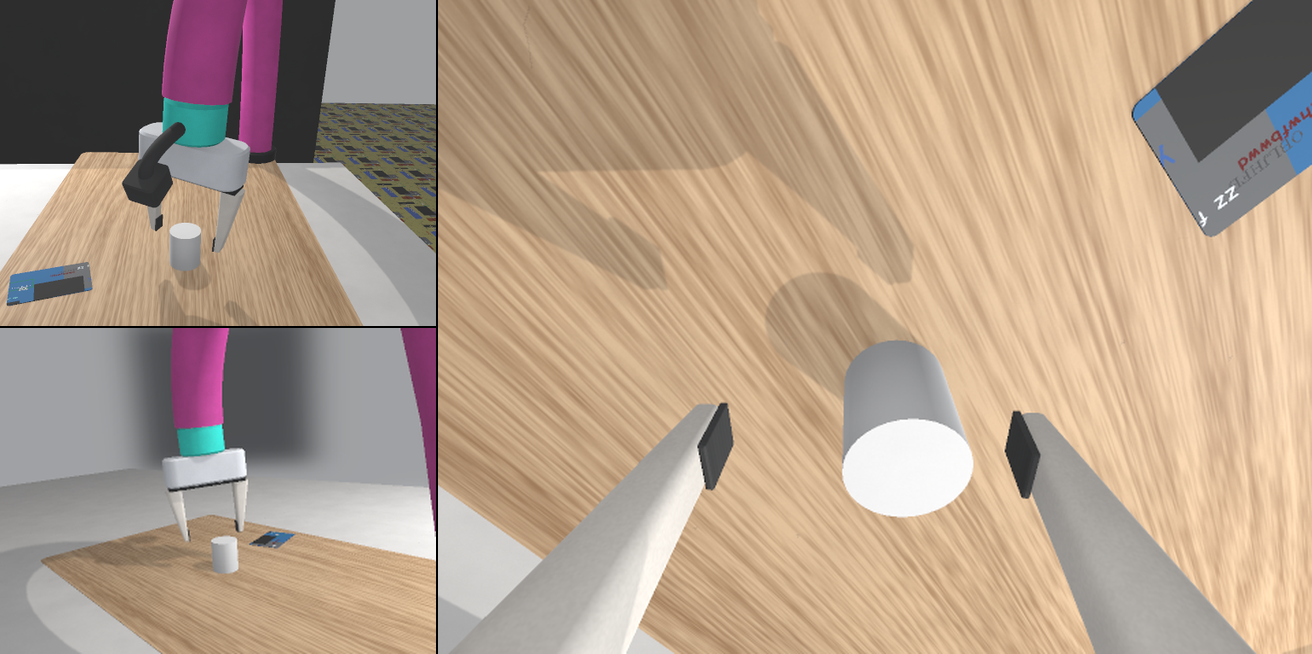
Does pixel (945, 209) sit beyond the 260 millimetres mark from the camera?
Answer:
No.
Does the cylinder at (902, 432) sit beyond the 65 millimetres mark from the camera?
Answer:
Yes.
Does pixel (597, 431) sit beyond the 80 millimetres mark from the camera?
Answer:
Yes.
